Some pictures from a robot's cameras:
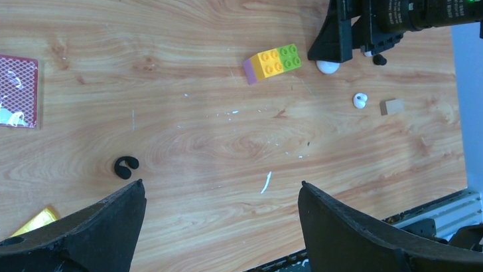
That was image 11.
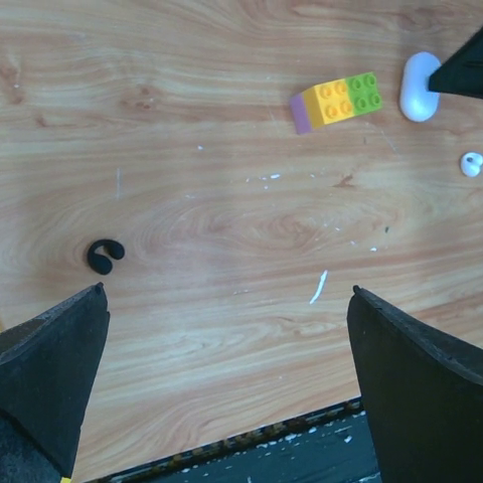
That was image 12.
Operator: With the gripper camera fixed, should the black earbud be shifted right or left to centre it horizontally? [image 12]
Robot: right
